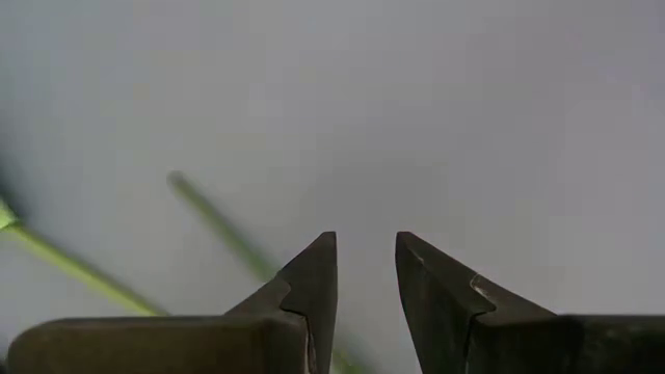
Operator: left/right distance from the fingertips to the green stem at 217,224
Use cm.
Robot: left: 6.9 centimetres
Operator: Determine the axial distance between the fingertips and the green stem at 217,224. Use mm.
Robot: 55 millimetres
